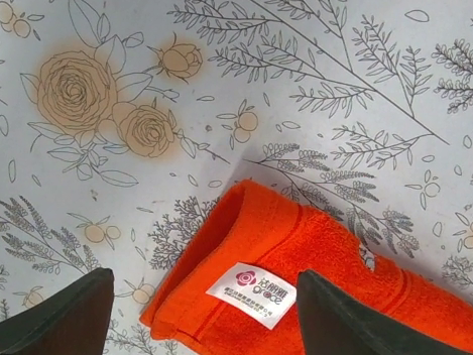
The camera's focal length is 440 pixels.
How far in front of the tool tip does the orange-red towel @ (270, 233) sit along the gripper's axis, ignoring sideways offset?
5.9 centimetres
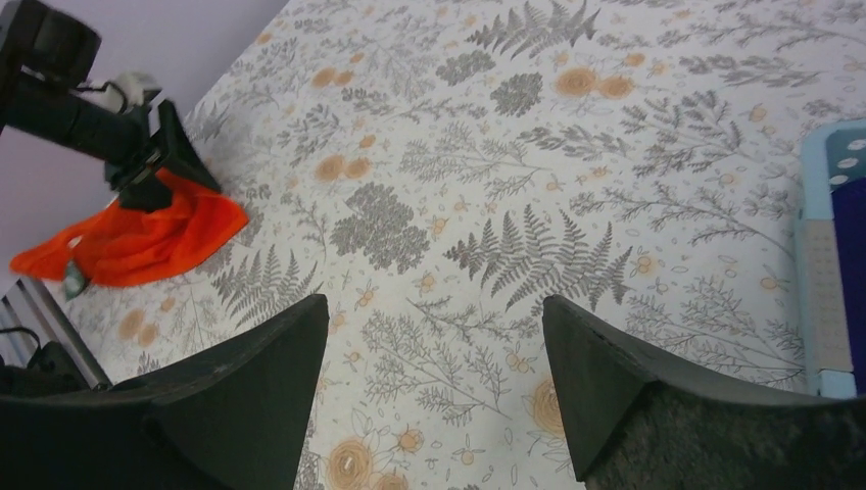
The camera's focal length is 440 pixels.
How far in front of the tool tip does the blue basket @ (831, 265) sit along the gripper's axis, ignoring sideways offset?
5.0 centimetres
